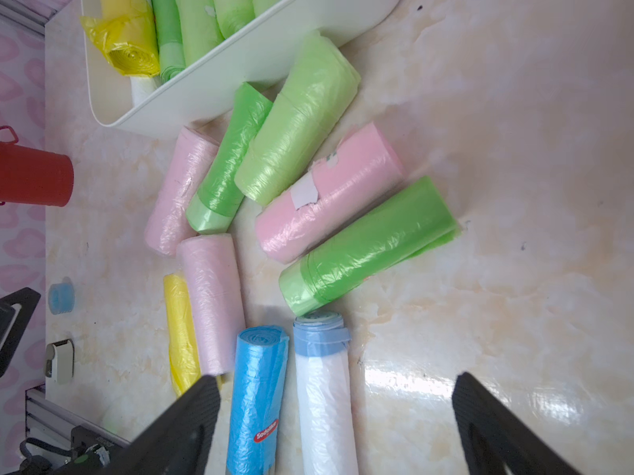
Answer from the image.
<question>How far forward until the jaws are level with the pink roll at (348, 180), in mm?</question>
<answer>Roughly 134 mm.</answer>
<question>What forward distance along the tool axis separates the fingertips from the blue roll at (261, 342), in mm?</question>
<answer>Roughly 123 mm.</answer>
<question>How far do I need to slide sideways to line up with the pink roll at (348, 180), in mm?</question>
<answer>Right 12 mm.</answer>
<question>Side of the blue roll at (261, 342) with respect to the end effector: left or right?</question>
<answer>Left.</answer>
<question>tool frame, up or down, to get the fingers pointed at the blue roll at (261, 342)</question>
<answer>Down.</answer>
